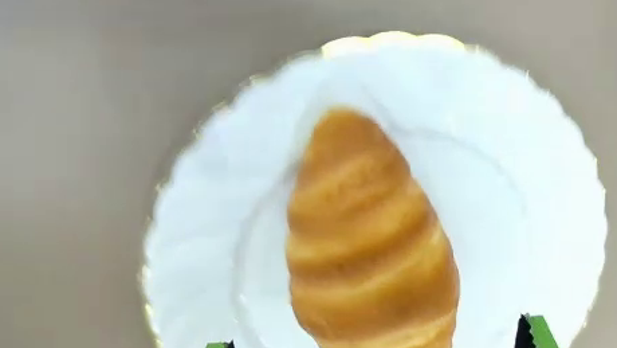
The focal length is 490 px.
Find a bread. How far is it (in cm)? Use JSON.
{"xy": [376, 285], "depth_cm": 17.5}
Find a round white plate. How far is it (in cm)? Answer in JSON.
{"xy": [503, 165], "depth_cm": 20.8}
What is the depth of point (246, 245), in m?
0.21
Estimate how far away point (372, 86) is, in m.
0.19
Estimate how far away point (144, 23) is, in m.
0.18
